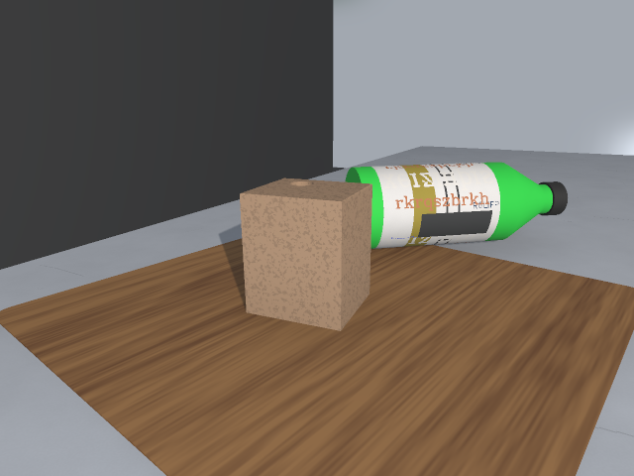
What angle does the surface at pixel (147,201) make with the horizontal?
90 degrees
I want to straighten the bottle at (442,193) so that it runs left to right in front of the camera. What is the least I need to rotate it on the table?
10 degrees
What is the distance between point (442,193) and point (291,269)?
16.2 cm
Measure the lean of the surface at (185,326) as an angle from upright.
90 degrees
